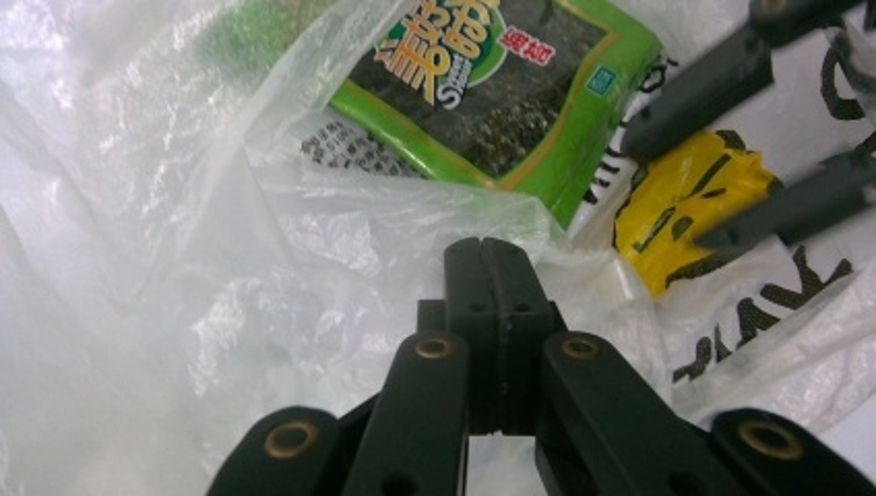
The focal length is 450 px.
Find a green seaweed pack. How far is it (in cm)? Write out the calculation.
Location: (496, 85)
Opposite edges: (395, 25), (605, 135)
Size in the image = √((605 - 395)² + (135 - 25)²) = 237 px
True size ≈ 8.7 cm
Depth = focal length · true size / size in the image = 450 · 8.7 / 237 = 16.5 cm
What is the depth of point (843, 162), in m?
0.107
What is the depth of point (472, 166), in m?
0.147
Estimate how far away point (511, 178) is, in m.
0.147
